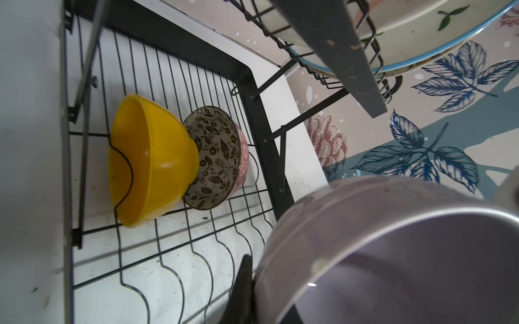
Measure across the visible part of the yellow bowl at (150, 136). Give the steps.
Actual size ~ 8.9 cm
Edge pixels: (151, 219), (156, 104)
Size in pixels = sqrt((156 - 151)**2 + (219 - 104)**2) = 115 px
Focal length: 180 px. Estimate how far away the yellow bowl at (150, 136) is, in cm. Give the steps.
Distance = focal length * actual size / size in pixels = 180 * 8.9 / 115 = 13.9 cm
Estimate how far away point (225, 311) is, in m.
0.06
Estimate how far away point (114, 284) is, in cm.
17.3
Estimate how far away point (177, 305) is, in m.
0.20
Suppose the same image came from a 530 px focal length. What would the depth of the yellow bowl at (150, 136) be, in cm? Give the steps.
Distance = focal length * actual size / size in pixels = 530 * 8.9 / 115 = 41.0 cm
